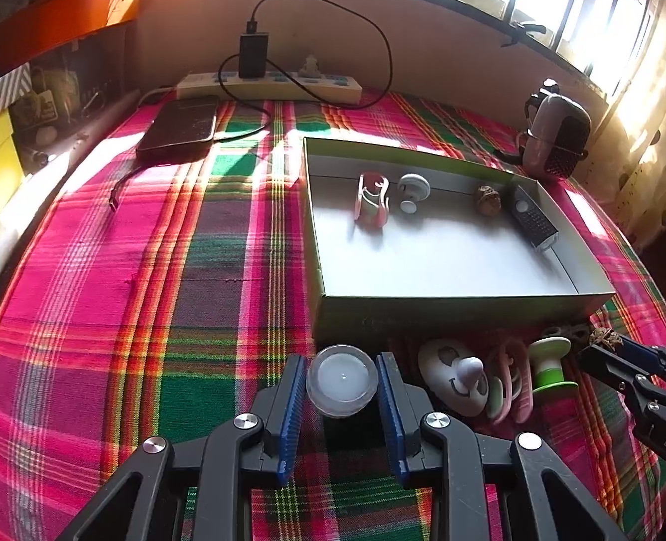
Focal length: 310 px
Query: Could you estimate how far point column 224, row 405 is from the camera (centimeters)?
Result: Its depth is about 12.2 centimeters.
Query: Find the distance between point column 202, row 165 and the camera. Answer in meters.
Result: I'd say 0.235 meters.
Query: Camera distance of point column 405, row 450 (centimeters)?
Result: 6.9 centimeters, roughly.
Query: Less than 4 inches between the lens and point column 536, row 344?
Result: No.
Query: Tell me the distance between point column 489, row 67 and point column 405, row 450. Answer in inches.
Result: Just about 25.4 inches.
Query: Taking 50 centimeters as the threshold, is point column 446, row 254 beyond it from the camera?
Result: No.
